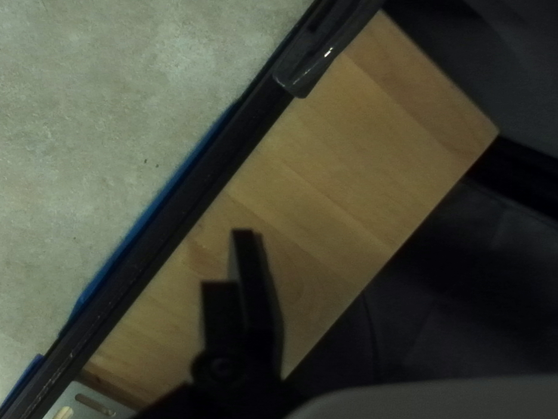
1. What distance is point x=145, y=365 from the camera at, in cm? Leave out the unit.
41
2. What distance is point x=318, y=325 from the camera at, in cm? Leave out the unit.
45
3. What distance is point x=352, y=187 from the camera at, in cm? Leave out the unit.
42
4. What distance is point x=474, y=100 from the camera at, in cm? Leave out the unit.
43
